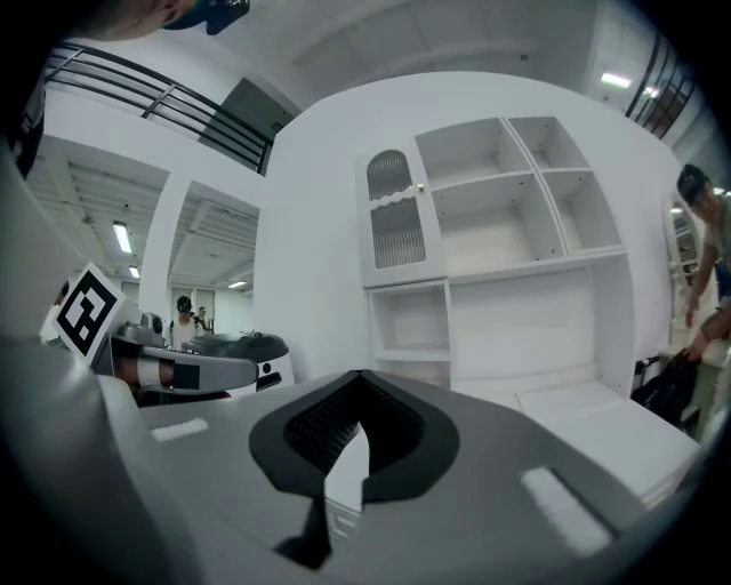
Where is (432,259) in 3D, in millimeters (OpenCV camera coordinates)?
(205, -91, 503)

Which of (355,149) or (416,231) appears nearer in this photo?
(416,231)

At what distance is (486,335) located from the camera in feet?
1.974

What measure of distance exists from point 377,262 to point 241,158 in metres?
2.330

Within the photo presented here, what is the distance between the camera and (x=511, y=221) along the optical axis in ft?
1.872

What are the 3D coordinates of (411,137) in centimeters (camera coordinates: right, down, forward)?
(19.0, -61.9, 55.7)

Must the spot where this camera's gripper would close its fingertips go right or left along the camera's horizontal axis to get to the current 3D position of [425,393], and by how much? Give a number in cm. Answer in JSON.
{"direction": "right", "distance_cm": 3.8}

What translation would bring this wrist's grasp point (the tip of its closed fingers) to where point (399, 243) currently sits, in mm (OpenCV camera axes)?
(121, -207, 458)

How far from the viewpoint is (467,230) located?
663mm

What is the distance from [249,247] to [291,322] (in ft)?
8.646

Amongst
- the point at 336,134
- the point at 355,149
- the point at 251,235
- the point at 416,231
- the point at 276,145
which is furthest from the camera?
the point at 251,235

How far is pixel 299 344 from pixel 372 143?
4.637 ft

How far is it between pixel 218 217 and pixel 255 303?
154.4cm

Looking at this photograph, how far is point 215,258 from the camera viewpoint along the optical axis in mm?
3103

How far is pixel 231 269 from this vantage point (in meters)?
3.895

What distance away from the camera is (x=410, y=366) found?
0.724m

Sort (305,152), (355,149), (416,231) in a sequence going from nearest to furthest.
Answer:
(416,231) < (355,149) < (305,152)

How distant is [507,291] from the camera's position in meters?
0.575

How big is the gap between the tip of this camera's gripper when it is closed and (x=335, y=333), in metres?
0.873

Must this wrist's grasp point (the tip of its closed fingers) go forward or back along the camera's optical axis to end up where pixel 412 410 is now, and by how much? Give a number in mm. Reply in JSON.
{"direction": "back", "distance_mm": 41}

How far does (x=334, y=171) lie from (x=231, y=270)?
4437mm

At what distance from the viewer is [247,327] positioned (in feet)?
16.178

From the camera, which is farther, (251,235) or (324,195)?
(251,235)

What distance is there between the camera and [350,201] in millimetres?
970

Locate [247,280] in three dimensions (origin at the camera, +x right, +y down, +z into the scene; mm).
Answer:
(-3329, -260, 4336)

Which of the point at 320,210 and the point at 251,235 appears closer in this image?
the point at 320,210

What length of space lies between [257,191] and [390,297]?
1.823 meters
